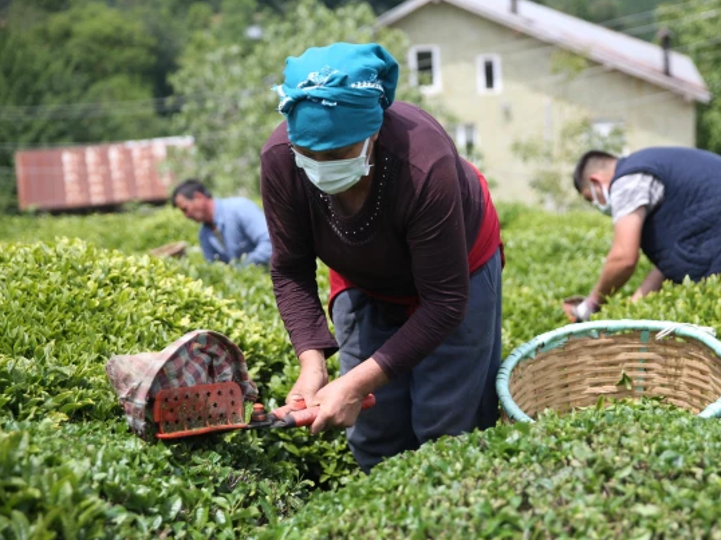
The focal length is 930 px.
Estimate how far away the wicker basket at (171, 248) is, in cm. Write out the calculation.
Opposite edges: (150, 253), (188, 245)
Real span ~ 31.0 cm
Apparent span = sqrt((188 - 150)**2 + (253 - 245)**2) = 39 px
Distance from the camera = focal length * real span / apparent span = 930 * 31.0 / 39 = 739.2 cm
